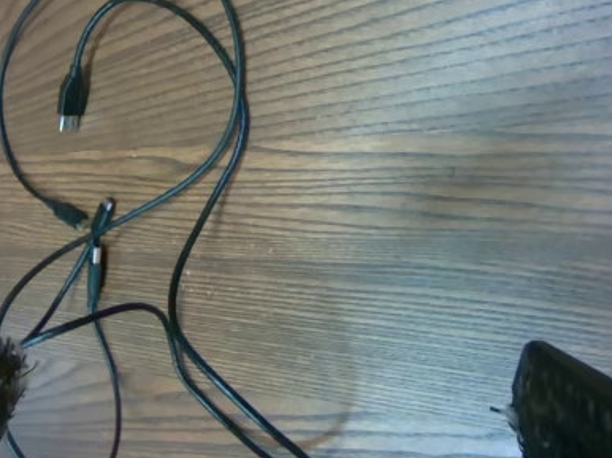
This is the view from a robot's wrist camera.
The fingertips would come level with the small plug seen at x=75, y=83 after a forward move of 27.6 cm.
To reach the small plug seen at x=75, y=83, the hand has to go left.
